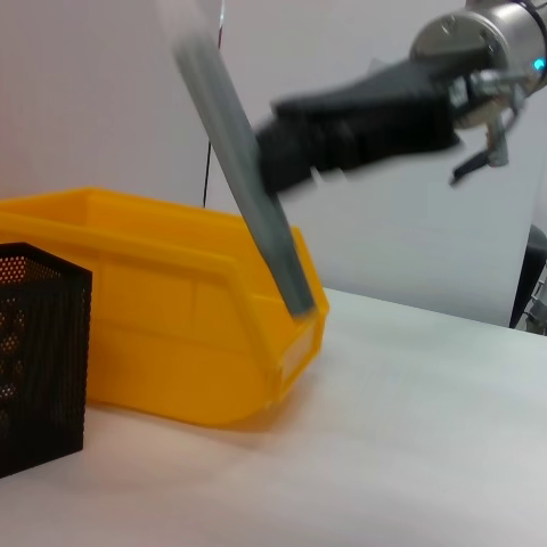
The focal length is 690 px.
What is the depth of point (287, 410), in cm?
50.2
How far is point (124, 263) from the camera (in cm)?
43.3
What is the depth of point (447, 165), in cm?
81.8
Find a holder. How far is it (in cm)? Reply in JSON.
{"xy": [30, 354], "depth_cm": 36.7}
